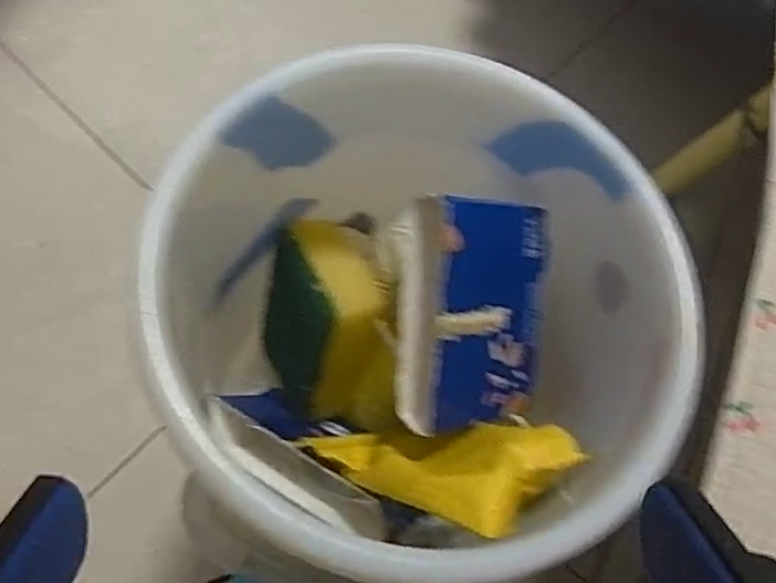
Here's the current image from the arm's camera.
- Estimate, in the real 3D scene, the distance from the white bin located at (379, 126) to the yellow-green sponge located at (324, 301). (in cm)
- Close to 7.6cm.
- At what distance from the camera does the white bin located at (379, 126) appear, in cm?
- About 27.0cm from the camera.
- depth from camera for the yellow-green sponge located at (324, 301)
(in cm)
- Around 28.6cm.
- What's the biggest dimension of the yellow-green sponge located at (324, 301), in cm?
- around 9.3cm
